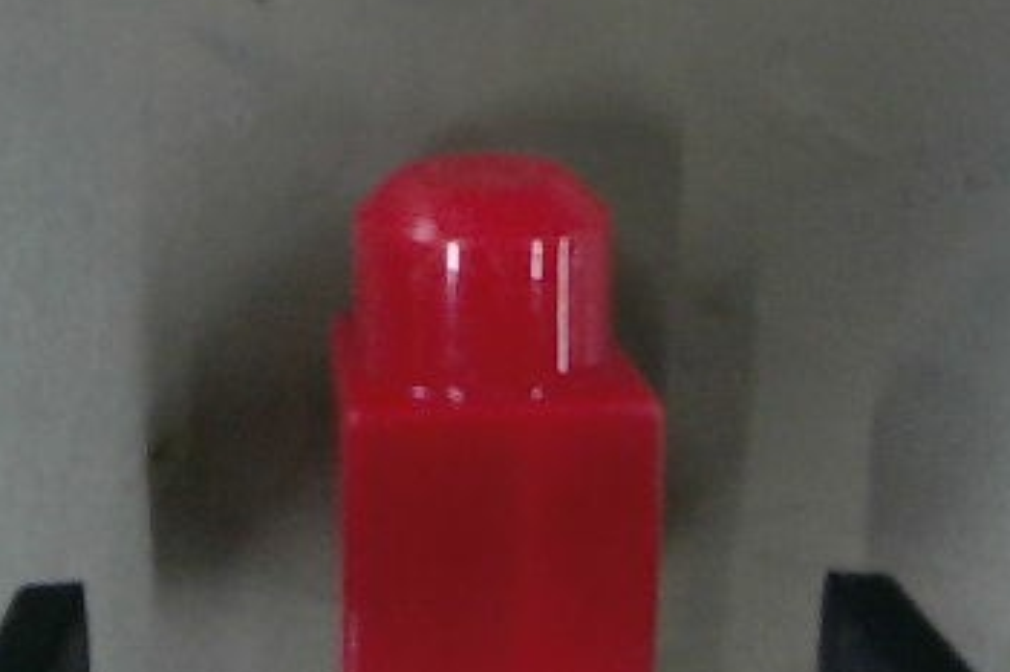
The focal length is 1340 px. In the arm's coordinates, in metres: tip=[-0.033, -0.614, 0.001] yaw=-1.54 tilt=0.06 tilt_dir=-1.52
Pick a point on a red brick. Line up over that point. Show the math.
Red brick: pixel (500, 503)
Where the gripper would land: (448, 621)
Offset right in the picture ≈ 0.002 m
Offset up in the picture ≈ 0.025 m
Picture right, in the arm's axes = (cos(yaw), sin(yaw)) = (cos(-1.54), sin(-1.54)) = (0.031, -1.000)
Picture up, in the arm's axes = (-sin(yaw), cos(yaw)) = (1.000, 0.031)
Move = offset right × picture right + offset up × picture up = 0.002 × (0.031, -1.000) + 0.025 × (1.000, 0.031) = (0.025, -0.001) m
New position = tip + move = (-0.033, -0.614) + (0.025, -0.001) = (-0.008, -0.615) m
Length of the move = √(0.025² + (-0.001)²) = 0.025 m
Lined up before moving (within 0.02 m)? 0.025 ≥ 0.02, so no
